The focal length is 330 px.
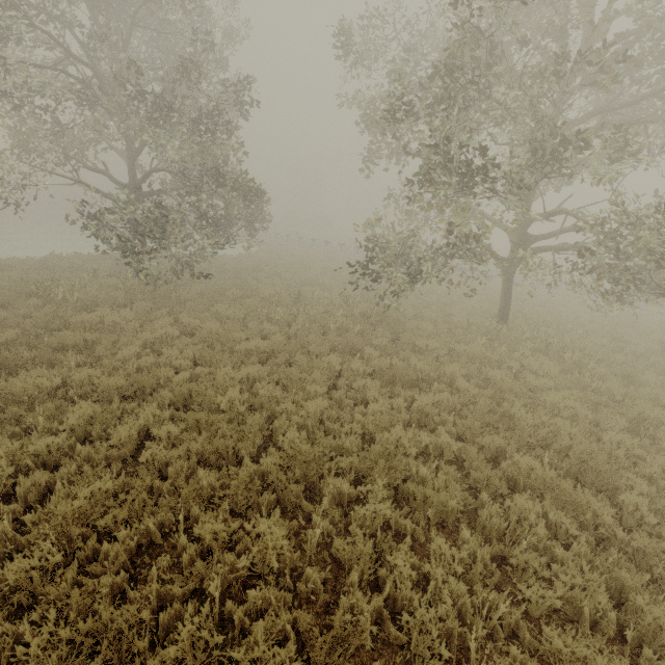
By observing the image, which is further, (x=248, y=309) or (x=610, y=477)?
(x=248, y=309)

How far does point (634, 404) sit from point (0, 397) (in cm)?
1348

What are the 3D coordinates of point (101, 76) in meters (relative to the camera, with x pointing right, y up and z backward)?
(-8.82, 9.77, -12.68)

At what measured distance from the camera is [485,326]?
12789 mm

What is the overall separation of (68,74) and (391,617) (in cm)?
1625

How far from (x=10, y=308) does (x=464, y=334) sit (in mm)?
14800

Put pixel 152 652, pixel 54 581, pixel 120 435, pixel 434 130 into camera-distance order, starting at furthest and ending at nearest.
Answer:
pixel 434 130, pixel 120 435, pixel 54 581, pixel 152 652

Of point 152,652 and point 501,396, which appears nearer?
point 152,652

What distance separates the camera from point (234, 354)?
8.73 meters

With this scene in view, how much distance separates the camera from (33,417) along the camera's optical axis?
18.8ft

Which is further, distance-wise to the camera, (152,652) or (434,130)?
(434,130)

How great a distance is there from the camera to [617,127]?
7.85 meters

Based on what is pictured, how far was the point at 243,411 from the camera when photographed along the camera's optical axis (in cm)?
657

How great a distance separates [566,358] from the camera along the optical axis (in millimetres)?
10031

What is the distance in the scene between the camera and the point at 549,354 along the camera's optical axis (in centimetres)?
1065

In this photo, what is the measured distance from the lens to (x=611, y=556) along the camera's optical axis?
441 cm

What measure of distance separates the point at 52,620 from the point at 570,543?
5.87m

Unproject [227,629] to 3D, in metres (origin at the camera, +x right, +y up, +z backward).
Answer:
(-1.07, -3.00, -3.36)

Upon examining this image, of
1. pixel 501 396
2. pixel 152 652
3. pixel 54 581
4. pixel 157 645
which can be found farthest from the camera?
pixel 501 396

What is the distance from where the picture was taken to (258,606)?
11.4ft

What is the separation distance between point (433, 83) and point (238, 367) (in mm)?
12569

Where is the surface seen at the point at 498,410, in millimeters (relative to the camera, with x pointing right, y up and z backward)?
(3641, -1723, -7305)

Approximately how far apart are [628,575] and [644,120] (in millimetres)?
12701
